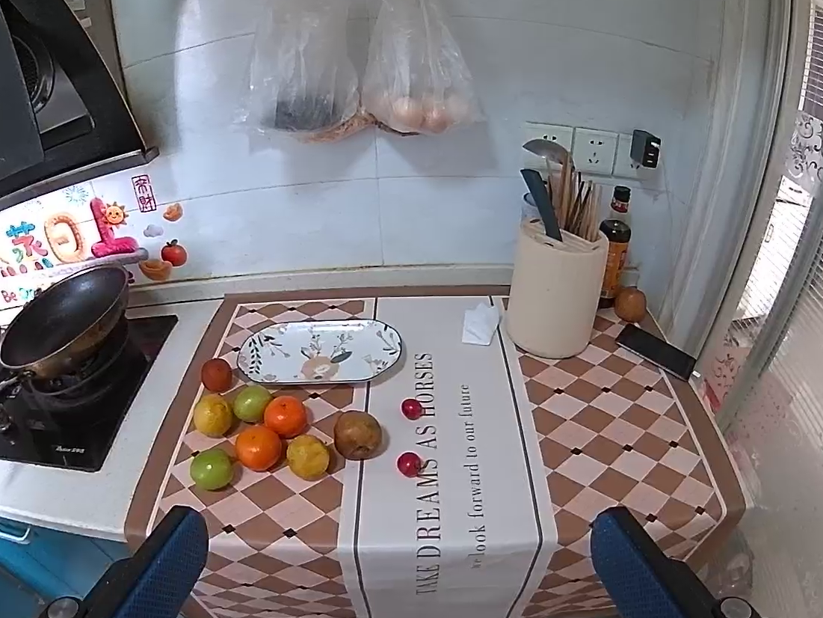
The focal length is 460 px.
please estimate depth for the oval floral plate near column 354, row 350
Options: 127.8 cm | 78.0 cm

78.0 cm

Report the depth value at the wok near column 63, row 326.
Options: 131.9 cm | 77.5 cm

77.5 cm

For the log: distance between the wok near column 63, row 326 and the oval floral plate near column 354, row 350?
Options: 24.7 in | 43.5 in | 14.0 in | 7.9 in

24.7 in

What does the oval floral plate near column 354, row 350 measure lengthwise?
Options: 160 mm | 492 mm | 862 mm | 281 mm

281 mm

